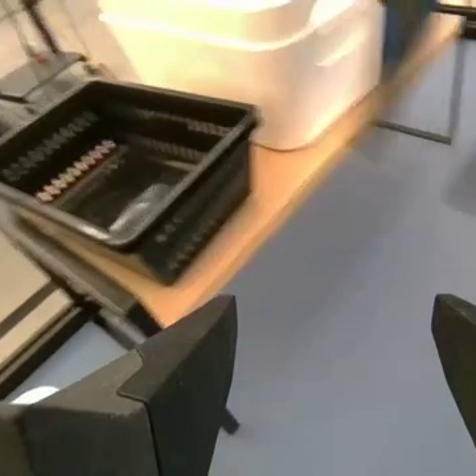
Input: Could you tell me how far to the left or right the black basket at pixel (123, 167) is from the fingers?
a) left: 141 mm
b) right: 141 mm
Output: a)
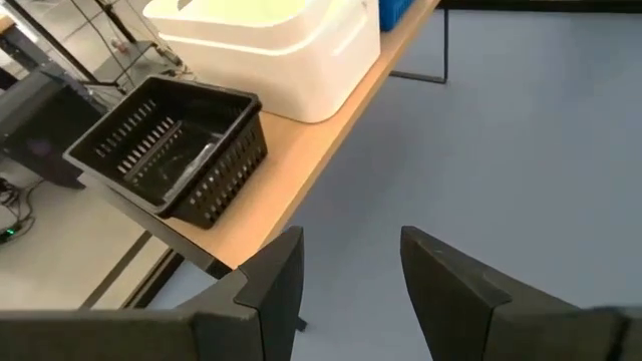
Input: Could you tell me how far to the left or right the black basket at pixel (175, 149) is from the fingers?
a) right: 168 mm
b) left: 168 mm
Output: b)
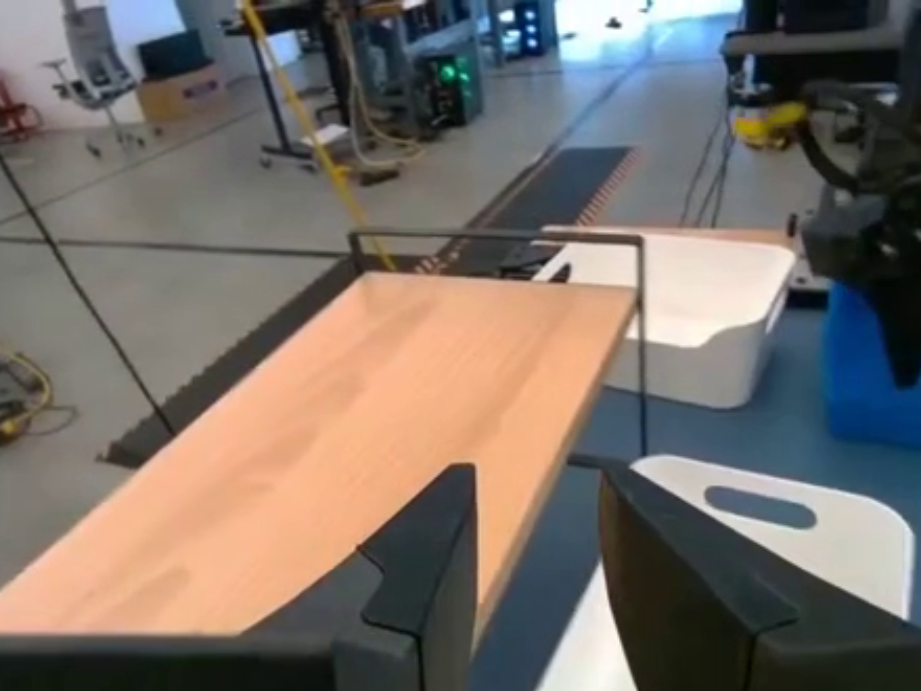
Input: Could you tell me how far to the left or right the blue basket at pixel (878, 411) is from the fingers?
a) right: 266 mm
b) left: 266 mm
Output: a)
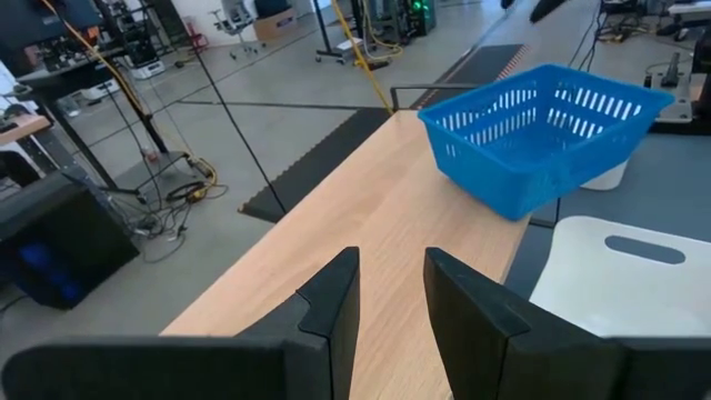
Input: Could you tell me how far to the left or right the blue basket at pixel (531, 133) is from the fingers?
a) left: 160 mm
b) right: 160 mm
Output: b)
